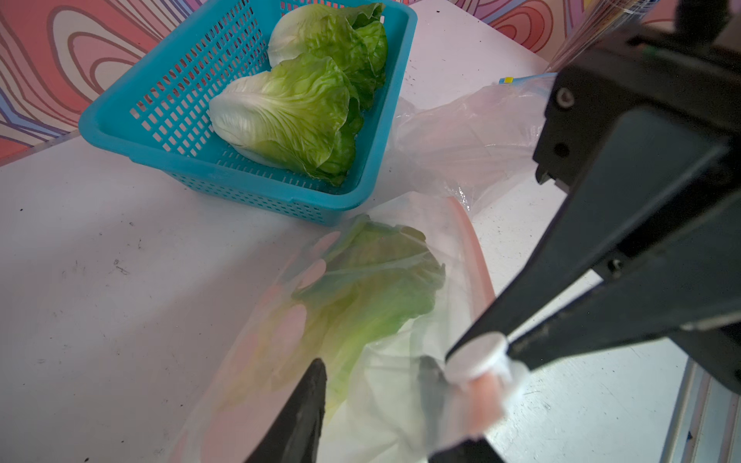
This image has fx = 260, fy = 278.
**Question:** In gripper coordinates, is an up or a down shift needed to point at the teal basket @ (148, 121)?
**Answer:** up

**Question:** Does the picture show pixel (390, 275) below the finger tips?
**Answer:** no

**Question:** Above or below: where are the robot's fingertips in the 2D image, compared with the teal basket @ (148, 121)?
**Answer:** below

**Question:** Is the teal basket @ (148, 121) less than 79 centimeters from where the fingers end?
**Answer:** yes

